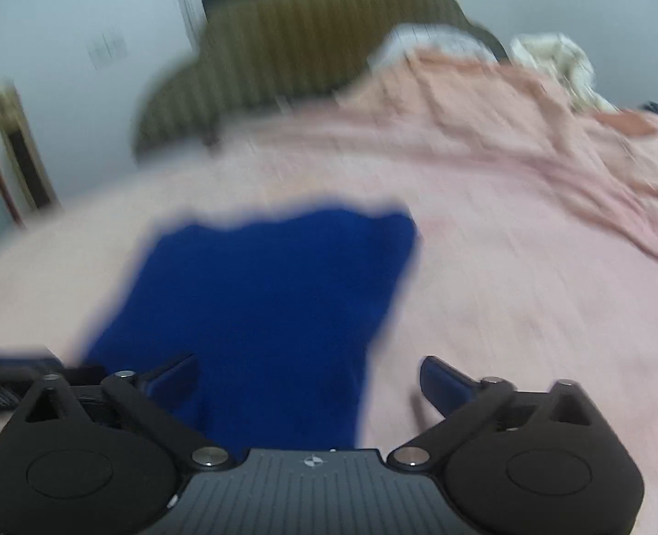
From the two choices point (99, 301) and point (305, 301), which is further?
point (99, 301)

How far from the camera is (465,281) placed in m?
0.228

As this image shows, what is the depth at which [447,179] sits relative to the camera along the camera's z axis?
1.157ft

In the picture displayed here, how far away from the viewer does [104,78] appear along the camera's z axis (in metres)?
1.071

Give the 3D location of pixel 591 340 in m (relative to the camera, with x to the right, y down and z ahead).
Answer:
(0.162, 0.043, 0.161)

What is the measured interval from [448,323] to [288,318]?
0.098 meters

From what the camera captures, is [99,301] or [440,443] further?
[99,301]

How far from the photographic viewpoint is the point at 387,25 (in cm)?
134.1

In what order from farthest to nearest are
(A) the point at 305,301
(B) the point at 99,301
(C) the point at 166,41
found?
(C) the point at 166,41 → (B) the point at 99,301 → (A) the point at 305,301

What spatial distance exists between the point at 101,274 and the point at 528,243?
17.85 inches

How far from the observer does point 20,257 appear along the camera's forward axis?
0.491m

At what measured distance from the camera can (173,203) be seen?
48.9 cm

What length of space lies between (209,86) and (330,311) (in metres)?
1.404

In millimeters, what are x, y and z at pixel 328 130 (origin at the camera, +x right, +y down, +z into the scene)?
(1, -234, 556)

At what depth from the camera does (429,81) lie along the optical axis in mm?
586

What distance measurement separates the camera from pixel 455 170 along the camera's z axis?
0.368 meters

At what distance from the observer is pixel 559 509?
35 millimetres

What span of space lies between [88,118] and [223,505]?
1.644 m

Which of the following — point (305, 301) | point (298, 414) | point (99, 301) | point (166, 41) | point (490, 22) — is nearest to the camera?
point (298, 414)

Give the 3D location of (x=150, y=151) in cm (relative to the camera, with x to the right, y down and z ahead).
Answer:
(-78.5, -52.2, 131.0)

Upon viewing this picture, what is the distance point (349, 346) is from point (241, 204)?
0.297 meters

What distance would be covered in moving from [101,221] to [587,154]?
758mm

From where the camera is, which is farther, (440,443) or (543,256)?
(543,256)
